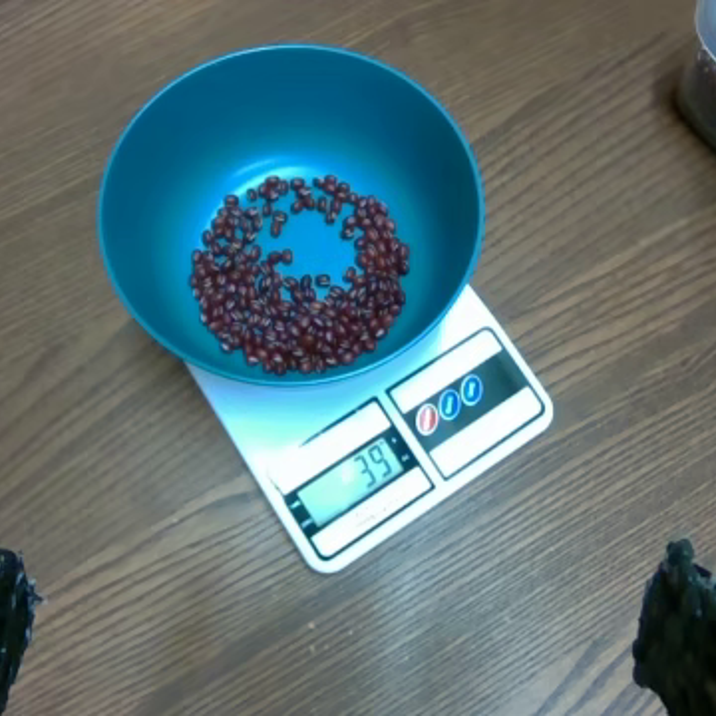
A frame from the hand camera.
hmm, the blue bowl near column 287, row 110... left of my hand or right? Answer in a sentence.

With respect to the fingers, the blue bowl near column 287, row 110 is located on the left.

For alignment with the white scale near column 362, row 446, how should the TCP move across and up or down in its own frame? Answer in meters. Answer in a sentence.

It's 0.009m to the right and 0.113m down in the gripper's frame.

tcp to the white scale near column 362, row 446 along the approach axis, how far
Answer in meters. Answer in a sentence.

The along-axis distance from the fingertips to the white scale near column 362, row 446 works out to 0.206m.

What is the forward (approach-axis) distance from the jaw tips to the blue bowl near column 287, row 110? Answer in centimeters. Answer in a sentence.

Only counting the approach direction, the blue bowl near column 287, row 110 is forward of the fingertip plane by 28.1cm.

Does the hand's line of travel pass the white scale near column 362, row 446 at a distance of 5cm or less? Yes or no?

no

